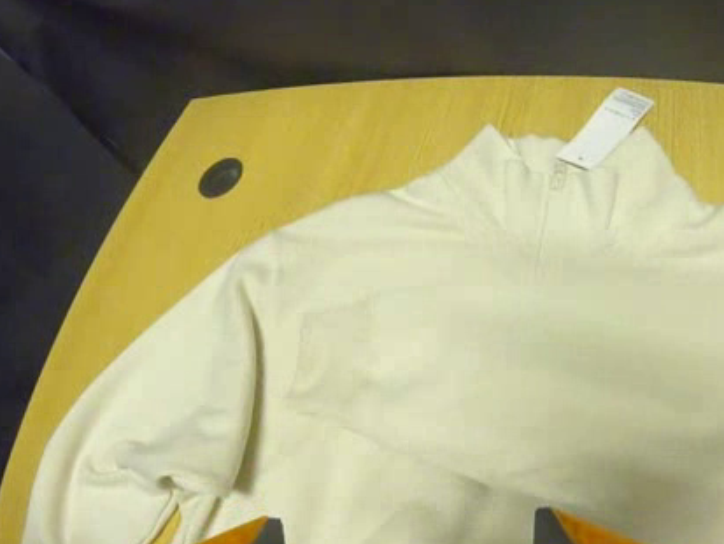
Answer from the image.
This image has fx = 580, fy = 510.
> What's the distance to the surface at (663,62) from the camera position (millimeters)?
approx. 425 millimeters
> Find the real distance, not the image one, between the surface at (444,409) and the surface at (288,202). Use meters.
approx. 0.278 meters
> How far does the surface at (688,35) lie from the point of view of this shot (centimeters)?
approx. 38.3 centimeters
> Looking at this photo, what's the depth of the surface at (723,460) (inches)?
approx. 10.1 inches
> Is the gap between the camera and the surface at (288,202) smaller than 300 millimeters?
nope
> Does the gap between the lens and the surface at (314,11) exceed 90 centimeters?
nope
